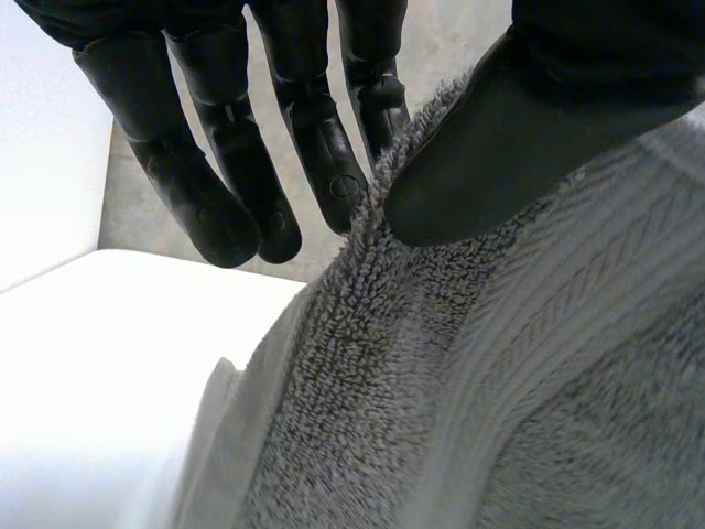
<question>what is distance of the point at 61,226 to the camera
[cm] Number only.</question>
<answer>55.0</answer>
<question>Is the distance from the camera to the point at 29,136 greater than the distance to the point at 290,193?</question>
<answer>no</answer>
<question>Is the camera closer to the point at 60,106 than to the point at 261,71?</question>
<answer>yes</answer>
